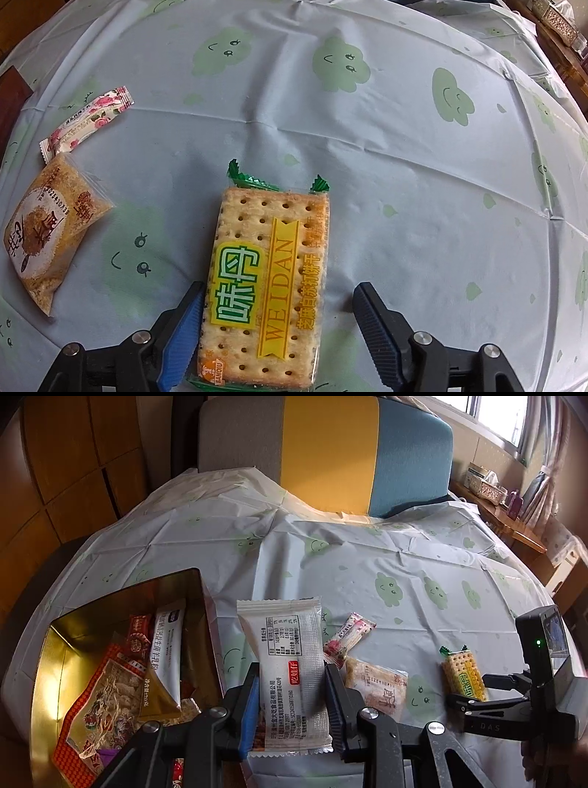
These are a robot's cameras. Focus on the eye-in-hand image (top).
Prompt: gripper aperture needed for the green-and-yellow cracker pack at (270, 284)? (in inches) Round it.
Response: It measures about 2 inches.

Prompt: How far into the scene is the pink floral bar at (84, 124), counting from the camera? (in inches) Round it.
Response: That's 5 inches.

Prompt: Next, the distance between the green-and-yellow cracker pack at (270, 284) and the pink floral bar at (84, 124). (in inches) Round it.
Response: My estimate is 6 inches.

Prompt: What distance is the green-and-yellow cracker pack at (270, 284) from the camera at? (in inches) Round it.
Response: Maybe 4 inches.

